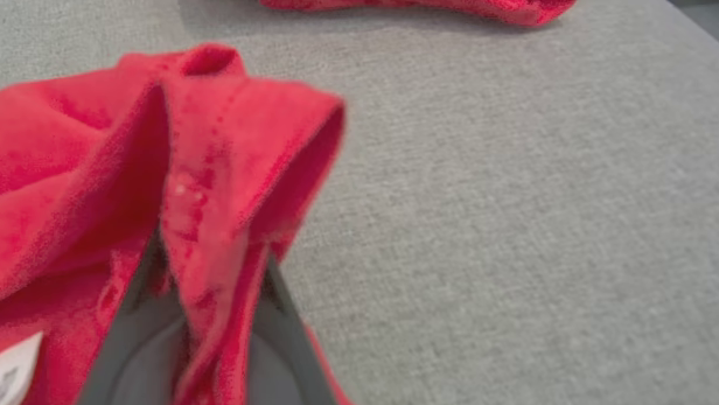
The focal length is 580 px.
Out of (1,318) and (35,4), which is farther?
(35,4)

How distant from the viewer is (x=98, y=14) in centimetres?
23.4

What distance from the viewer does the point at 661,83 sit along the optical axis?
23.5 cm

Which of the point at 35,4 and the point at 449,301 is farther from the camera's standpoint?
the point at 35,4

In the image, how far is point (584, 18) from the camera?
258mm

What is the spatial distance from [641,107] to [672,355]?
0.096m

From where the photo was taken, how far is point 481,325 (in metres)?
0.161

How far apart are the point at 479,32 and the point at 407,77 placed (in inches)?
1.66

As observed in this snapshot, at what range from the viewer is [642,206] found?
193 millimetres

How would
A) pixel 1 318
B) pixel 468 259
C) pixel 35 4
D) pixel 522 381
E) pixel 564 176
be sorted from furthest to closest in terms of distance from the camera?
pixel 35 4 → pixel 564 176 → pixel 468 259 → pixel 522 381 → pixel 1 318

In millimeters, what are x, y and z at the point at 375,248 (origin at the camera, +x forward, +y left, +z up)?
(172, -4, -13)

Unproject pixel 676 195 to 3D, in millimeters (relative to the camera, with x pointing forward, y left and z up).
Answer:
(199, -93, 2)

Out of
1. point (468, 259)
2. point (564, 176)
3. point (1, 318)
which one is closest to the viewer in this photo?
point (1, 318)

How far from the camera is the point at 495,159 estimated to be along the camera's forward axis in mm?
199

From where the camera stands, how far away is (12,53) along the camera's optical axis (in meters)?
0.212

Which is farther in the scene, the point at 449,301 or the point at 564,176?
the point at 564,176

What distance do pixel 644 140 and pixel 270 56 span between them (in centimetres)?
13.1

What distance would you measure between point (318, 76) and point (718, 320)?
0.139 meters

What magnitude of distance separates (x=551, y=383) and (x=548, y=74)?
12.2 centimetres

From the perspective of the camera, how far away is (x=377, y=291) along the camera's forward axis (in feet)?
0.537

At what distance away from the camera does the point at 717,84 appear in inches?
9.40

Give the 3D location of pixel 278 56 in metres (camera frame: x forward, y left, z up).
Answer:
(0.221, 0.032, 0.057)

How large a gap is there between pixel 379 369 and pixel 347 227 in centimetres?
4.4
